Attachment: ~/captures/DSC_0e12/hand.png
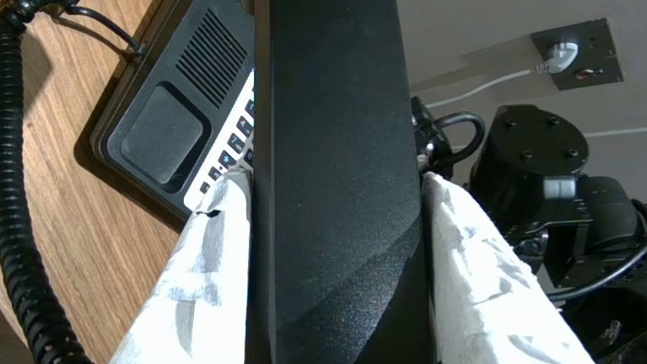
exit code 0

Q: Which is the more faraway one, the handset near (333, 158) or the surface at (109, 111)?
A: The surface at (109, 111)
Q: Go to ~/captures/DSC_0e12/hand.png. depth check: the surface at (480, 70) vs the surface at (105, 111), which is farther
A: The surface at (480, 70)
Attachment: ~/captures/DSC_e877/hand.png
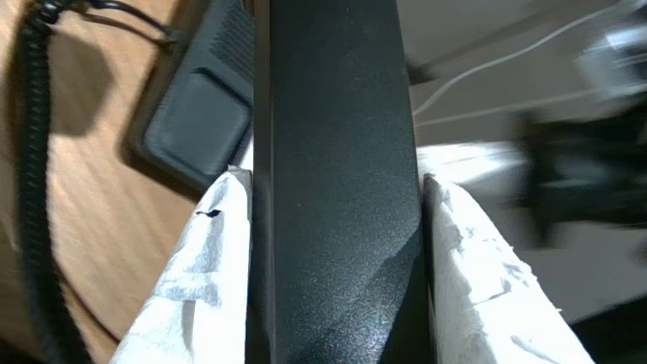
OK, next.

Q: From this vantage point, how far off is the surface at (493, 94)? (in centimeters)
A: 105.2 centimetres
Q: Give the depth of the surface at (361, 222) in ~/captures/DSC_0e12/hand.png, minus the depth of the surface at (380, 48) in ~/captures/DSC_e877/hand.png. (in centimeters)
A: -2.0 centimetres
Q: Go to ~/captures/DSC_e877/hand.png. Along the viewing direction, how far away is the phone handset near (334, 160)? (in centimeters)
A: 10.9 centimetres
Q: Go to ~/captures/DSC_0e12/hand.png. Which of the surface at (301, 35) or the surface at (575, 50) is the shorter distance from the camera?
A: The surface at (301, 35)
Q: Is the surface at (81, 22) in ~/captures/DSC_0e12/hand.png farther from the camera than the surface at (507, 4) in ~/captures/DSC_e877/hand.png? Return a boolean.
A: False
